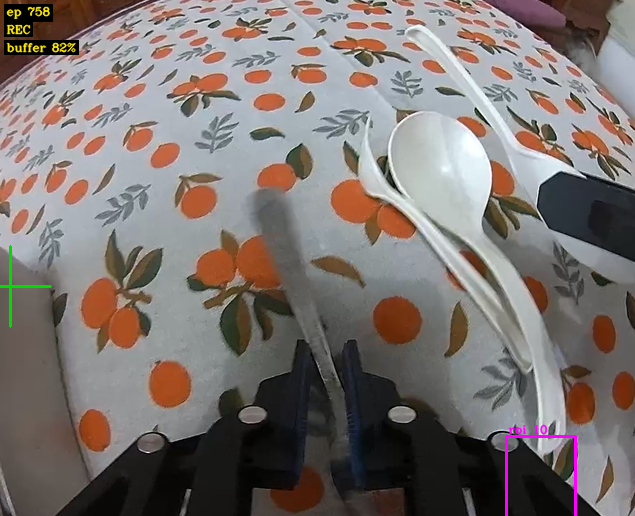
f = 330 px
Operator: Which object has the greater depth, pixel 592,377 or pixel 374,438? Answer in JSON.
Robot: {"estimate": "pixel 592,377"}
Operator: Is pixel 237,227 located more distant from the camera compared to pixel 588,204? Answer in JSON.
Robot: {"estimate": true}
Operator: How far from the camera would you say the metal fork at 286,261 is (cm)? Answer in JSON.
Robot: {"estimate_cm": 14.9}
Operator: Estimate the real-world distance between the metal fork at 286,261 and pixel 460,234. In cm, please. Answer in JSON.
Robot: {"estimate_cm": 8.2}
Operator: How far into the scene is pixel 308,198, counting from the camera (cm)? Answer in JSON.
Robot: {"estimate_cm": 16.6}
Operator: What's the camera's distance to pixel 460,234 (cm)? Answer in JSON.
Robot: {"estimate_cm": 14.5}
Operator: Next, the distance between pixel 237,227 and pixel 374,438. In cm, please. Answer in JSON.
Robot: {"estimate_cm": 11.8}
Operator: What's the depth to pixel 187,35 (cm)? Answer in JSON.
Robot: {"estimate_cm": 27.8}
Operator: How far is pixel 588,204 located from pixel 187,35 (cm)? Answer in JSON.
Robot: {"estimate_cm": 37.3}
